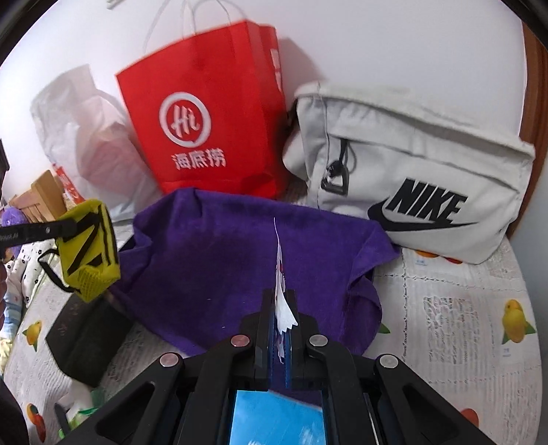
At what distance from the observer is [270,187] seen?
0.330 m

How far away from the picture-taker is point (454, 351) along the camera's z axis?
146 millimetres

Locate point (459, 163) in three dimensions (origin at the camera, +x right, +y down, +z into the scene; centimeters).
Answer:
(19.9, -6.9, 17.8)

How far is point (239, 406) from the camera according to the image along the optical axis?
10.9 cm

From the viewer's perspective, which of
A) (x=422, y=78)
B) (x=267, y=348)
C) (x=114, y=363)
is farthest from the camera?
(x=422, y=78)

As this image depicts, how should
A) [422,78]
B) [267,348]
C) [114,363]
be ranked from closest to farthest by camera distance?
[267,348] → [114,363] → [422,78]

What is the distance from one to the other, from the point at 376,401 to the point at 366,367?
0.014 meters

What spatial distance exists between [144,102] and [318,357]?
36.9cm

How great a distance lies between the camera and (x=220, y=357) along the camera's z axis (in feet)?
0.212

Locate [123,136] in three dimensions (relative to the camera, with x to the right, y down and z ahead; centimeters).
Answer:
(-29.7, -17.5, 35.1)

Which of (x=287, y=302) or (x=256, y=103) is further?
(x=256, y=103)

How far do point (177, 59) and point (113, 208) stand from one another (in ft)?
0.948

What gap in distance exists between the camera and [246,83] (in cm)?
23.2

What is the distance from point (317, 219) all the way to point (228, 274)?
0.421 feet

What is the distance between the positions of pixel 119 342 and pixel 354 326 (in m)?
0.266

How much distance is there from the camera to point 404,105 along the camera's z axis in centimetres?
18.5

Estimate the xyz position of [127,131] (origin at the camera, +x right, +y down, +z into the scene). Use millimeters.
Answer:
(-314, -201, 386)

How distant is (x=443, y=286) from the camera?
206 mm

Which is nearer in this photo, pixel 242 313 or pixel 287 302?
pixel 287 302

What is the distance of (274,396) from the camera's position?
0.114 meters

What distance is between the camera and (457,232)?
201 mm

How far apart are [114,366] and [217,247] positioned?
0.215m

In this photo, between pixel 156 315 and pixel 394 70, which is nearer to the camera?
pixel 156 315
